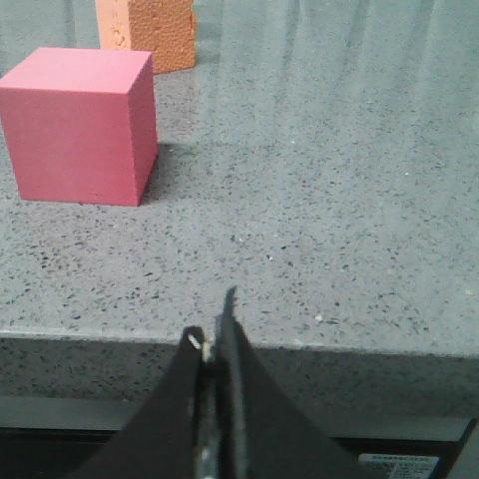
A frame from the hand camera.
Query: Give me the in-plane correction for aiming the gripper at the red cube seen at (x=75, y=107).
Result: left by 2.4 inches, then up by 1.7 inches
Query: how far forward must the claw go to be level with the red cube seen at (x=75, y=107)
Result: 5.0 inches
